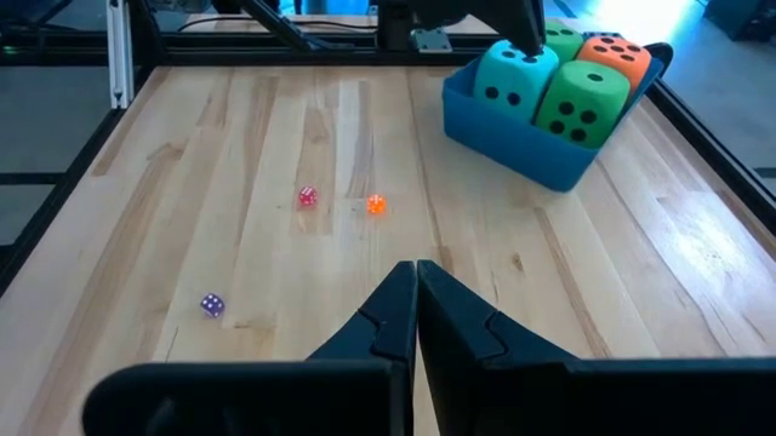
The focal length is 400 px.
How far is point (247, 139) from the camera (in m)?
0.475
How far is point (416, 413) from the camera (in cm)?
27.7
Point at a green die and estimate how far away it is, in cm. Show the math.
Location: (588, 90)
Edge pixels: (549, 85), (617, 117)
Apparent size = sqrt((617 - 549)**2 + (117 - 85)**2) = 75 px
True size ~ 7.9 cm
Distance = focal length * true size / apparent size = 400 * 7.9 / 75 = 42.1 cm
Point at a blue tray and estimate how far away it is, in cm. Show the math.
Location: (526, 149)
Edge pixels: (443, 82), (576, 182)
Apparent size = sqrt((576 - 443)**2 + (182 - 82)**2) = 166 px
True size ~ 18.5 cm
Distance = focal length * true size / apparent size = 400 * 18.5 / 166 = 44.6 cm
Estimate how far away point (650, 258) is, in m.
0.375
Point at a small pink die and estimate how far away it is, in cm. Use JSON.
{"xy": [308, 194], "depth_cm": 40.5}
